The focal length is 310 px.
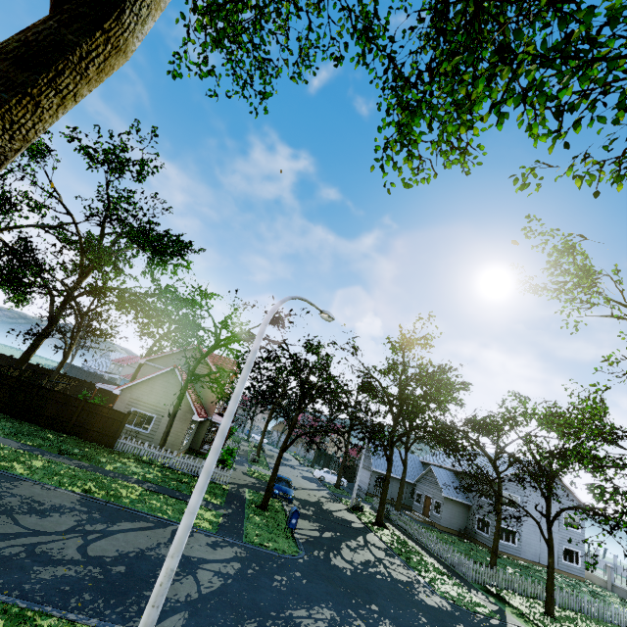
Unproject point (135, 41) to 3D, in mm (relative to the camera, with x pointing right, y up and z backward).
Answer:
(-2863, 4377, -5047)

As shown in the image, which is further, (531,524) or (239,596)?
(531,524)

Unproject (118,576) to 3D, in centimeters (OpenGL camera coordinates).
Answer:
(-538, -724, -863)

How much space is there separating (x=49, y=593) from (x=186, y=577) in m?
3.66

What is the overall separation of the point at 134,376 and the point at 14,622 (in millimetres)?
40763

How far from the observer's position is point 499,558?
27641 mm

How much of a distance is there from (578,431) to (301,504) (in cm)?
1906

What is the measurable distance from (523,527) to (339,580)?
2776cm

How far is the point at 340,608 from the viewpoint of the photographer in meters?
10.9

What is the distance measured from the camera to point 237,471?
28172 mm

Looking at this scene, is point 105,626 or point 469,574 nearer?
point 105,626

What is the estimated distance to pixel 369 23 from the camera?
12.0m

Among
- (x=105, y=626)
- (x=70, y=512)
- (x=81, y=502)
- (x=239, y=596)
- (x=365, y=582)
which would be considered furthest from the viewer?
(x=365, y=582)

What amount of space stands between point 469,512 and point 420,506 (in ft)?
18.1

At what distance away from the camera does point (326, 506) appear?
27000 millimetres

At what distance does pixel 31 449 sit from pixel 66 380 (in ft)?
71.7

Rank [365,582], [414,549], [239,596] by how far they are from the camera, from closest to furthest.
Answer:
[239,596] → [365,582] → [414,549]

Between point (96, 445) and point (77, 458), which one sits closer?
point (77, 458)

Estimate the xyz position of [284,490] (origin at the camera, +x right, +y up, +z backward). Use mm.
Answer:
(-2115, -12938, -22938)

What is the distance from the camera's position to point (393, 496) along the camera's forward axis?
132 feet

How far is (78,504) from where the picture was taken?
39.8ft

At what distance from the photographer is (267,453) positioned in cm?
5412

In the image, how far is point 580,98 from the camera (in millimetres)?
4809
